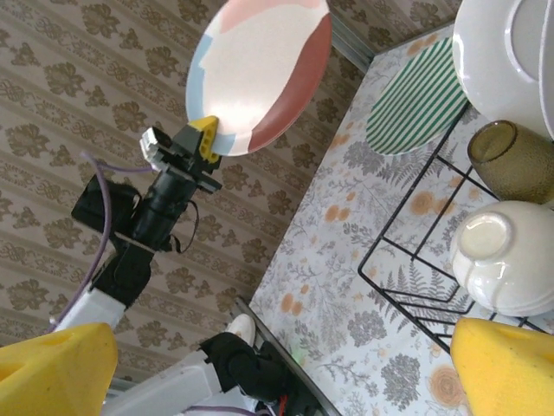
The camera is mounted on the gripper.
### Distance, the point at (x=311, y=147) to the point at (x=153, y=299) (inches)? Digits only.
21.6

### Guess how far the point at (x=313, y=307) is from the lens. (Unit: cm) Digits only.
61.0

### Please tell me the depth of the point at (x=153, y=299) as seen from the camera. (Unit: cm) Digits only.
79.1

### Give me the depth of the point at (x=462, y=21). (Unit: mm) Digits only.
345

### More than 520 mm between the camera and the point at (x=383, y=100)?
yes

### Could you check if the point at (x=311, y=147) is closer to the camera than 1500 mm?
yes

